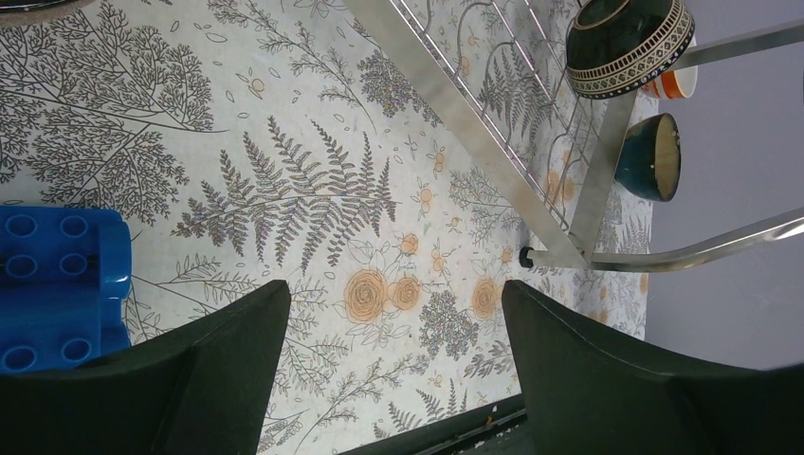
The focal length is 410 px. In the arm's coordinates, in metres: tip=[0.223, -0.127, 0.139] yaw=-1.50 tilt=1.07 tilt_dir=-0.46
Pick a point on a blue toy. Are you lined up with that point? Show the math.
Blue toy: pixel (65, 245)
Where the gripper would land, going straight down: (253, 259)
Offset right in the picture ≈ -0.089 m
Offset up in the picture ≈ 0.011 m
Picture right, in the arm's axes = (cos(yaw), sin(yaw)) = (cos(-1.50), sin(-1.50)) = (0.071, -0.997)
Picture up, in the arm's axes = (-sin(yaw), cos(yaw)) = (0.997, 0.071)
Move = offset right * picture right + offset up * picture up = -0.089 * (0.071, -0.997) + 0.011 * (0.997, 0.071) = (0.005, 0.090) m
New position = tip + move = (0.223, -0.127) + (0.005, 0.090) = (0.228, -0.037) m
Length of the move = sqrt(0.005^2 + 0.090^2) = 0.090 m
Lined up (within 0.02 m)? 0.090 >= 0.02, so no
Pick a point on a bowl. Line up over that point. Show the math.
Bowl: pixel (629, 37)
Where the gripper would land, going straight down: (253, 259)
Offset right in the picture ≈ 0.279 m
Offset up in the picture ≈ 0.185 m
Picture right, in the arm's axes = (cos(yaw), sin(yaw)) = (cos(-1.50), sin(-1.50)) = (0.071, -0.997)
Picture up, in the arm's axes = (-sin(yaw), cos(yaw)) = (0.997, 0.071)
Move = offset right * picture right + offset up * picture up = 0.279 * (0.071, -0.997) + 0.185 * (0.997, 0.071) = (0.204, -0.265) m
New position = tip + move = (0.223, -0.127) + (0.204, -0.265) = (0.427, -0.392) m
Length of the move = sqrt(0.204^2 + (-0.265)^2) = 0.334 m
Lined up to begin with (within 0.02 m)? 0.334 >= 0.02, so no
